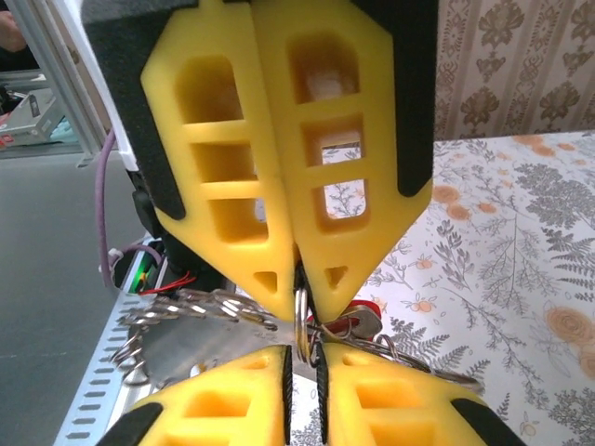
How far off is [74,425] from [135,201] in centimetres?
19.6

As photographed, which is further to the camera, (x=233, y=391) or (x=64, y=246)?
(x=64, y=246)

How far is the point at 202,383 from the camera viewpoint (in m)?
0.07

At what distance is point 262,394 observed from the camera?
0.07 metres

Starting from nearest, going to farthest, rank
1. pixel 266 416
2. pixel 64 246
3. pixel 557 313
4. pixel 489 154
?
pixel 266 416
pixel 557 313
pixel 64 246
pixel 489 154

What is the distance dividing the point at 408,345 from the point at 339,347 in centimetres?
27.4

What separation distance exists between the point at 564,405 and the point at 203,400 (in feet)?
1.08

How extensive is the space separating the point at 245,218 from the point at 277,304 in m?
0.02

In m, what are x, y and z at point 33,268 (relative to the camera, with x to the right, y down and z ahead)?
(-0.328, 0.057, 0.441)

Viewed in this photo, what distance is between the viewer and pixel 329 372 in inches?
2.90

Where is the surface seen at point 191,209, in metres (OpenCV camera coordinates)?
(-0.020, -0.002, 0.067)

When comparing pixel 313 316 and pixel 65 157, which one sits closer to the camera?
pixel 313 316

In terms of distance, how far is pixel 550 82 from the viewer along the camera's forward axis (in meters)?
0.62

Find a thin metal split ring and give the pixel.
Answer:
(299, 325)

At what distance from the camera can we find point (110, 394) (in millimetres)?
316

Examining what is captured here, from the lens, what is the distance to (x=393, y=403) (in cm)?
7.3

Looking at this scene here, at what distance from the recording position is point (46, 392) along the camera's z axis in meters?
0.32

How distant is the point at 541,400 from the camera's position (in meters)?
0.29
